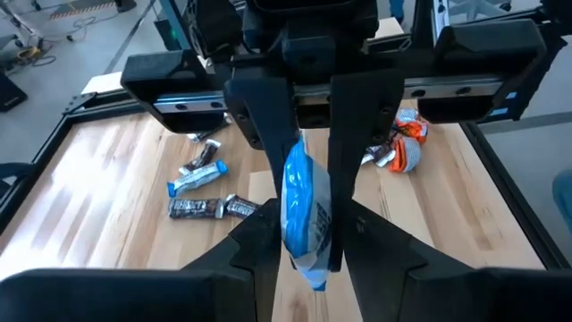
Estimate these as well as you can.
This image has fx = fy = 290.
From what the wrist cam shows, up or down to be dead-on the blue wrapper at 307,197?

up

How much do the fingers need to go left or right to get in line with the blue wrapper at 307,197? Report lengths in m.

left 0.004 m

